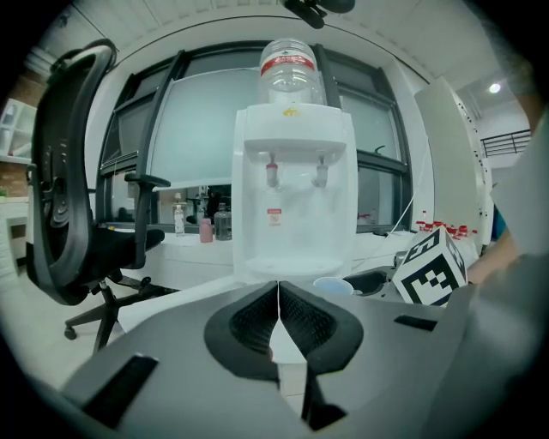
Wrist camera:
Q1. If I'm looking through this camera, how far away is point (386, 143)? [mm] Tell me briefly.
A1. About 971 mm from the camera.

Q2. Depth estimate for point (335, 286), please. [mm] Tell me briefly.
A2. 226 mm from the camera.

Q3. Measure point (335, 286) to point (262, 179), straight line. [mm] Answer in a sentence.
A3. I'd say 285 mm.

